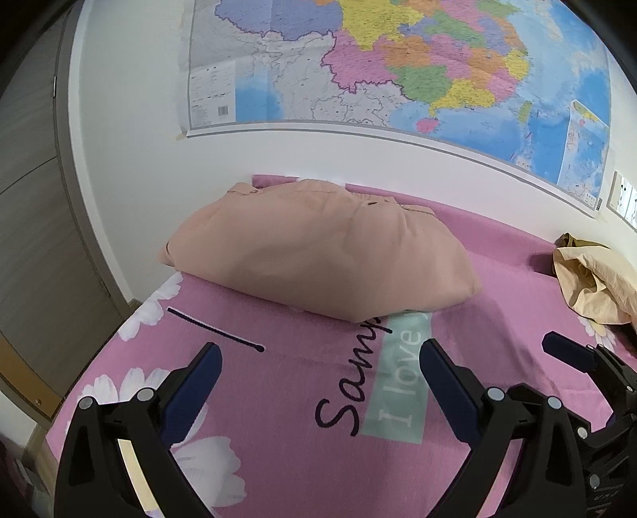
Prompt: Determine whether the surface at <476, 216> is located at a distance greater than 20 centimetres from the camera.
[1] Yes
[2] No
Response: [1] Yes

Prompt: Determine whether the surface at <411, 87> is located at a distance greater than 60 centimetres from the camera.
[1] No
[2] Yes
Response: [1] No

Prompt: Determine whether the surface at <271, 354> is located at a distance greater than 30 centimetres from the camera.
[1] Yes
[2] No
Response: [2] No

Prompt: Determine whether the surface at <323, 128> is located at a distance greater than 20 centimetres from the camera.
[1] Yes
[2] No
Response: [1] Yes

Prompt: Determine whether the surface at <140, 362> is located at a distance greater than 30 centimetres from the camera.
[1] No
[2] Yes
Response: [1] No

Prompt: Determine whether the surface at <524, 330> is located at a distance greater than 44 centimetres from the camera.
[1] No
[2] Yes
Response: [1] No

